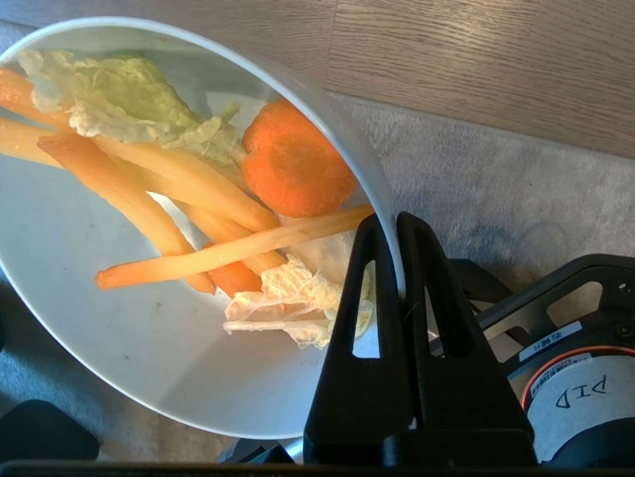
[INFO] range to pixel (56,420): 121.7 centimetres
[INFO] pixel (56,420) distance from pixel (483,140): 129.0 centimetres
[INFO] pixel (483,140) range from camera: 69.7 centimetres
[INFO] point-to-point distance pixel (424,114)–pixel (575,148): 25.7 centimetres
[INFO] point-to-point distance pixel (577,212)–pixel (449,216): 21.8 centimetres
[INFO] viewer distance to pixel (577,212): 69.4 centimetres
